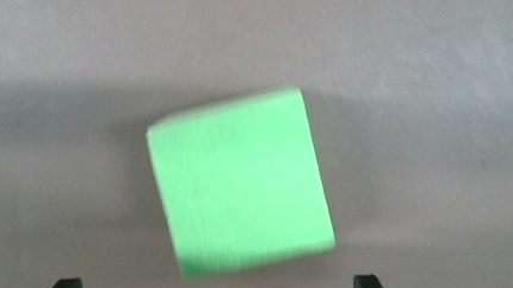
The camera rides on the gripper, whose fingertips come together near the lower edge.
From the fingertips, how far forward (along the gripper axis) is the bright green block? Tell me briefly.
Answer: 28 mm in the pointing direction.
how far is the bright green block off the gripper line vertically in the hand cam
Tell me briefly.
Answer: 35 mm up relative to the gripper axis.
